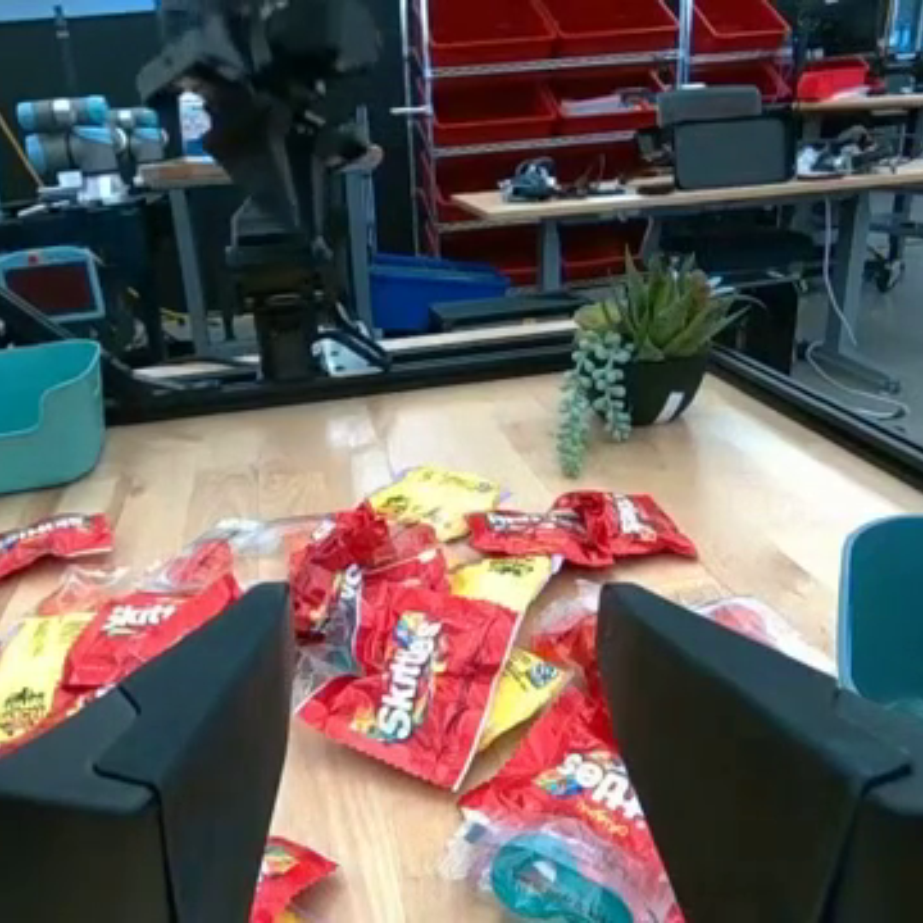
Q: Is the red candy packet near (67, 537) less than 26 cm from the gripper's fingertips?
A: No
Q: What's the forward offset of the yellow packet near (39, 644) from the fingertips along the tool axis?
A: 24.0 cm from the fingertips.
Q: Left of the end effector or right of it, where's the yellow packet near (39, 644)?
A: For the yellow packet near (39, 644), it's left.
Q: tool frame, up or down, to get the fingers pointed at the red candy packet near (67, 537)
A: You'd move down.
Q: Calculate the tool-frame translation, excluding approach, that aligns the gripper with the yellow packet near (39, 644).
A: You'd move 16.7 cm left and 15.8 cm down.
